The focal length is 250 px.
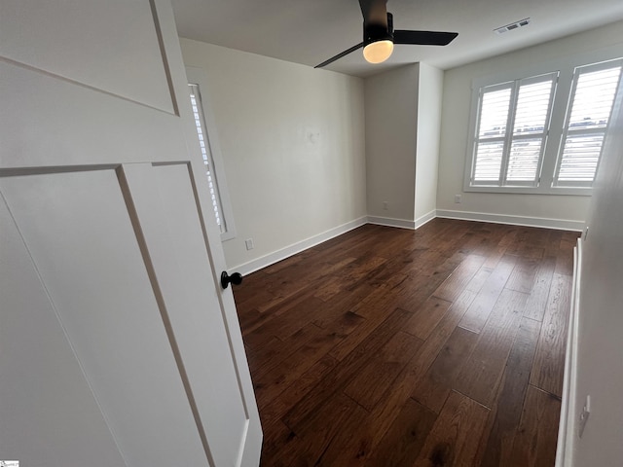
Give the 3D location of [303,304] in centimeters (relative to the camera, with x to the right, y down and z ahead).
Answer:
(-8, 64, 224)

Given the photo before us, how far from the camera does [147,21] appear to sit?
0.59 metres

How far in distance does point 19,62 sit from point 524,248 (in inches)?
157

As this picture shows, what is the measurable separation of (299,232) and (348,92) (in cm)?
225

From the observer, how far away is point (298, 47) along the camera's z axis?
2566 millimetres

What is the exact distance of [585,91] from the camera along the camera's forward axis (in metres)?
2.99

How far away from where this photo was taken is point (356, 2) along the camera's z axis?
1839 mm

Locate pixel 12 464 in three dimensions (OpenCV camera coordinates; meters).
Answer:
(-0.33, 0.25, 0.27)

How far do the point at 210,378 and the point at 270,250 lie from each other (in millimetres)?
2466

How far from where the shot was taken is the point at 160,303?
550mm

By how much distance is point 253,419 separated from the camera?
105 centimetres

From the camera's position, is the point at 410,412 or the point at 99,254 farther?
the point at 410,412

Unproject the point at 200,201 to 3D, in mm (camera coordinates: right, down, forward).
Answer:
(-349, -99, 772)

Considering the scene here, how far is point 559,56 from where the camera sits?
9.94 feet

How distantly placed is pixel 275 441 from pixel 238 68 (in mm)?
3073

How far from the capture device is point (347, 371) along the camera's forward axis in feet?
4.92

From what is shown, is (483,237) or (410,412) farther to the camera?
(483,237)

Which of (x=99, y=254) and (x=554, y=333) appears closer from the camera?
(x=99, y=254)

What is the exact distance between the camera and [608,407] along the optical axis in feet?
2.19

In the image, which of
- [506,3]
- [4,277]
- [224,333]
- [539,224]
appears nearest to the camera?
[4,277]

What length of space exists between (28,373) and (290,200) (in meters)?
3.06

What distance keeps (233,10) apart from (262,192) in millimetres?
1618

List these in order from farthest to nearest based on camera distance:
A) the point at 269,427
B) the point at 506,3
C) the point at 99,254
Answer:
the point at 506,3, the point at 269,427, the point at 99,254
